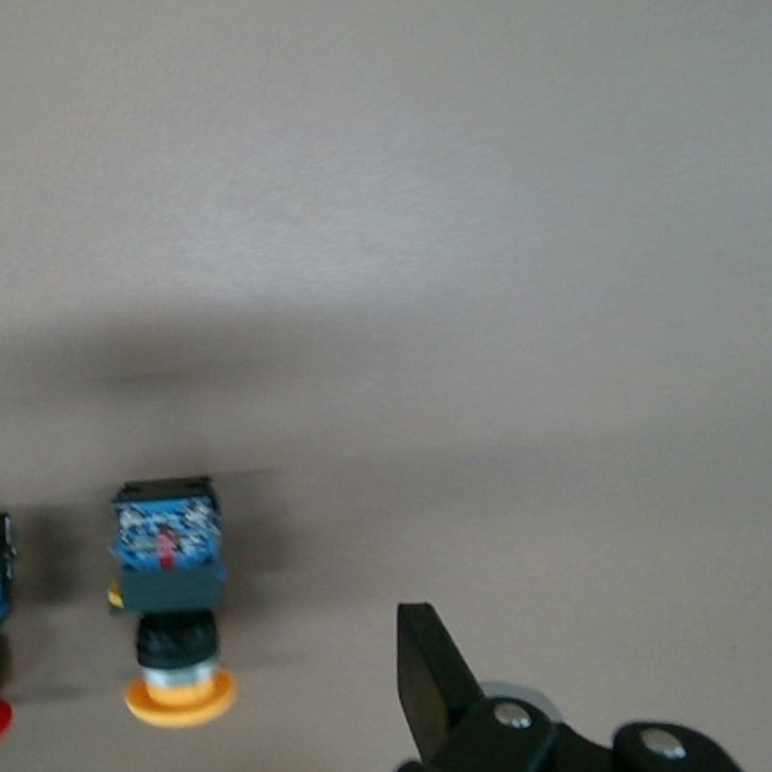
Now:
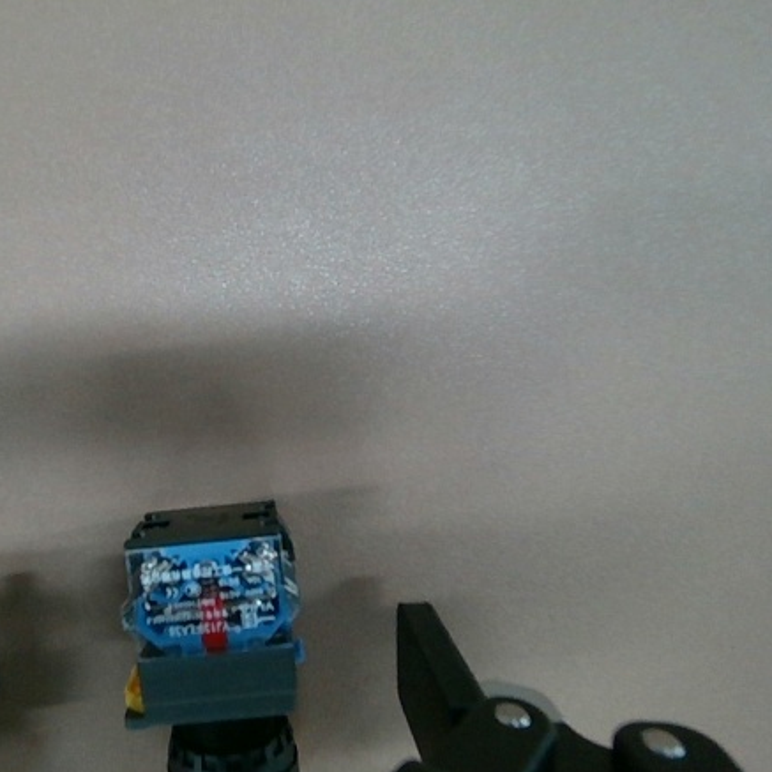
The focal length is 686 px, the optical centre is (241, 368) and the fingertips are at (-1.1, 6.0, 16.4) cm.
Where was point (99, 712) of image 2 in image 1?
[92, 604]
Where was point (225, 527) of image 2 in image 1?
[175, 492]
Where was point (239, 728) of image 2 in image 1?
[179, 615]
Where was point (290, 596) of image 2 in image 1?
[215, 536]
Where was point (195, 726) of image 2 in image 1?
[153, 614]
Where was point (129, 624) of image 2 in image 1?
[113, 550]
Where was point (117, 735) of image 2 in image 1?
[104, 618]
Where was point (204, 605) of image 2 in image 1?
[160, 539]
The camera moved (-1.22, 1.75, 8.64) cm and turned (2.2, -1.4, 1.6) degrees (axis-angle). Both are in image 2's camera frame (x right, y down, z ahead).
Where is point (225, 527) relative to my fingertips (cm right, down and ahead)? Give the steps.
Same point in image 1: (175, 492)
Lens distortion: small
Without the rotation = (175, 492) rotated by (-2.2, 1.4, -1.6) degrees = (195, 521)
Parallax in x = 195 − 225 = -30 px
Pixels from centre = 195 − 241 = -46 px
Depth = (focal length × move right − pixels from centre × move ahead) ÷ parallax = (686 × (-1.22) − (-46) × 8.64) ÷ (-30) = (-836.92 − (-397.44)) ÷ (-30) = -439.48 ÷ (-30) = 14.6 cm
Right of the camera = (x − centre x) × depth ÷ focal length = (225 − 241) × 14.6 ÷ 686 = -0.3 cm
Down from the camera = (y − centre y) × depth ÷ focal length = (527 − 368) × 14.6 ÷ 686 = 3.4 cm
Offset = (right, down, depth) − fingertips = (-0.3, 3.4, 14.6) − (-1.1, 6.0, 16.4) = (0.8, -2.6, -1.8) cm
Is that point where the fingertips would close? no
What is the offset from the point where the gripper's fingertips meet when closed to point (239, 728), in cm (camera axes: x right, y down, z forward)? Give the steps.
Same point in image 1: (179, 615)
Lens distortion: small
Without the rotation = (179, 615) rotated by (-2.2, 1.4, -1.6) degrees = (202, 646)
Parallax in y = 646 − 728 = -82 px
Pixels from centre = 646 − 368 = 278 px
Depth = (focal length × move down − pixels from centre × move ahead) ÷ parallax = (686 × 1.75 − 278 × 8.64) ÷ (-82) = (1200.5 − 2401.92) ÷ (-82) = -1201.42 ÷ (-82) = 14.7 cm
Right of the camera = (x − centre x) × depth ÷ focal length = (239 − 241) × 14.7 ÷ 686 = 0.0 cm
Down from the camera = (y − centre y) × depth ÷ focal length = (728 − 368) × 14.7 ÷ 686 = 7.7 cm
Offset = (right, down, depth) − fingertips = (0.0, 7.7, 14.7) − (-1.1, 6.0, 16.4) = (1.1, 1.7, -1.7) cm
Is that point where the fingertips would close? maybe
